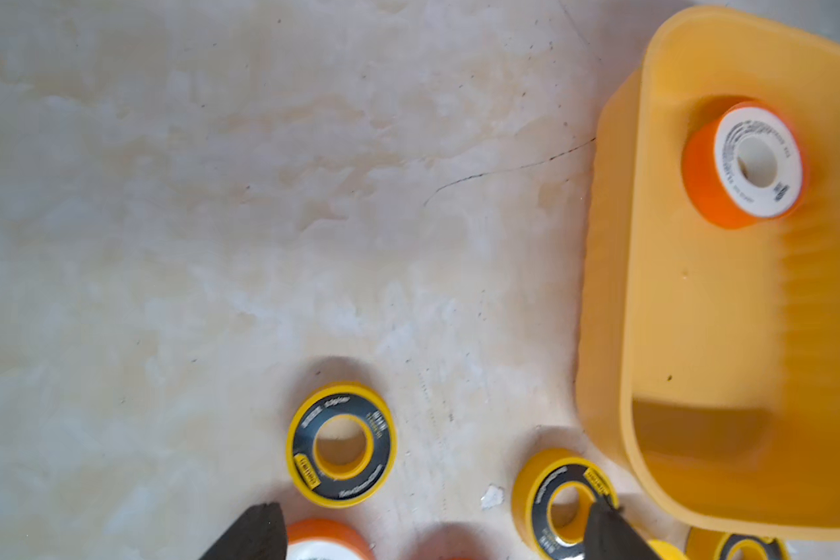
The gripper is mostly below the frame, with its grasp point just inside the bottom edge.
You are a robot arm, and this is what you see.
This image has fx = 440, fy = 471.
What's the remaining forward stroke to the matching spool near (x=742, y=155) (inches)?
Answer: 8.5 inches
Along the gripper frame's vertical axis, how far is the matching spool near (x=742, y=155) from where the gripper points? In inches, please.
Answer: 1.2 inches up
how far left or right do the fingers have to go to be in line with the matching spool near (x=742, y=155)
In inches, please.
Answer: 7.8 inches to the right
